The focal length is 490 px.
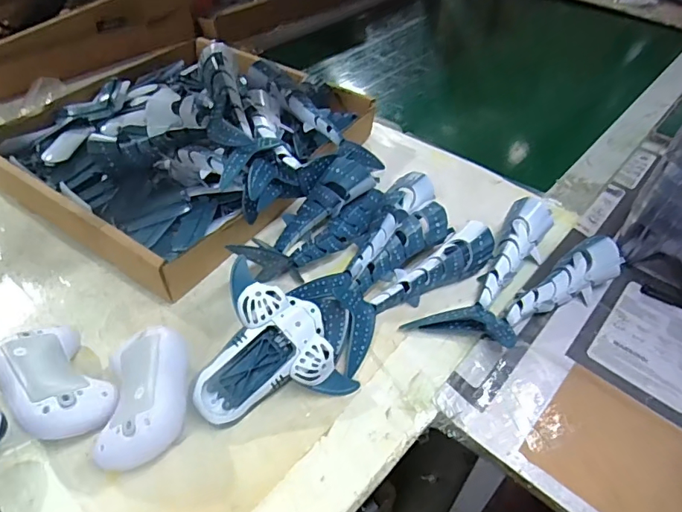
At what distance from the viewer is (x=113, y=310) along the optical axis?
0.49 meters

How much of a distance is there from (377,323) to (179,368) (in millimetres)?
187

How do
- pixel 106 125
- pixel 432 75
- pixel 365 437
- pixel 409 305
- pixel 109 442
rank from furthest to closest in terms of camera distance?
1. pixel 432 75
2. pixel 106 125
3. pixel 409 305
4. pixel 365 437
5. pixel 109 442

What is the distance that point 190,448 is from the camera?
1.274 feet

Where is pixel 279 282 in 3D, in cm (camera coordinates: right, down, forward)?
(-6.4, 2.8, 51.7)

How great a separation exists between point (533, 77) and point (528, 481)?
1316 mm

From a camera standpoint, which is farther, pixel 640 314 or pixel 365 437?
pixel 640 314

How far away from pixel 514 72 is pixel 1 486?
1512 mm

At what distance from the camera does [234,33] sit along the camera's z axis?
37.80 inches

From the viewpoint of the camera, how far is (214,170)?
0.51m

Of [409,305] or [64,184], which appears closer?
[409,305]

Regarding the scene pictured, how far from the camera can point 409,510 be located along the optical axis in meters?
1.04

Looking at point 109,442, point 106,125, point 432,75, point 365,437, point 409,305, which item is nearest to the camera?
point 109,442

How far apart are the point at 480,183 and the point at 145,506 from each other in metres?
0.52

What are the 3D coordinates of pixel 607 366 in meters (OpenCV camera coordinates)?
(0.250, 0.104, 0.462)

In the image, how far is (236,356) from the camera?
400mm

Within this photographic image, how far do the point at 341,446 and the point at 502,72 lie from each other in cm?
139.8

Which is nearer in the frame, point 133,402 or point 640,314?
point 133,402

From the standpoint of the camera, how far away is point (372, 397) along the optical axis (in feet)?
1.39

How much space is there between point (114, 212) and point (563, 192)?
1.799 ft

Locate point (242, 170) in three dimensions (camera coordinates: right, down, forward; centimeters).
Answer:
(-10.2, -8.8, 51.0)

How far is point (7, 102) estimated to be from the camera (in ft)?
2.38

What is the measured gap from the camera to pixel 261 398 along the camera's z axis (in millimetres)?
402
